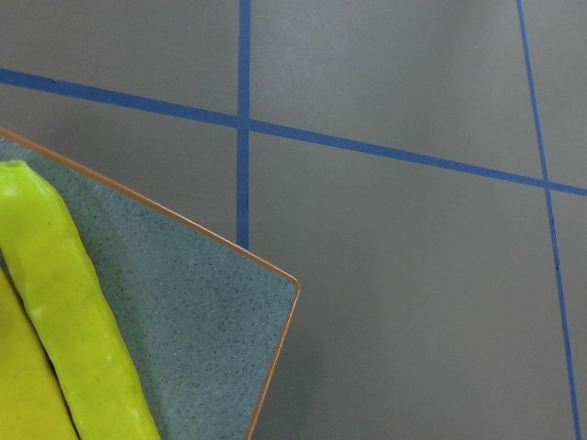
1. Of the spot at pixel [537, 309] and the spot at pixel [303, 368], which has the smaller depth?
The spot at pixel [303, 368].
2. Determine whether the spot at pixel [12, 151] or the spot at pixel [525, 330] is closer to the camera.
The spot at pixel [12, 151].
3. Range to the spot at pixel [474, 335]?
16.7 in.
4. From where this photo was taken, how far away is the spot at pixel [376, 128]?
16.1 in.
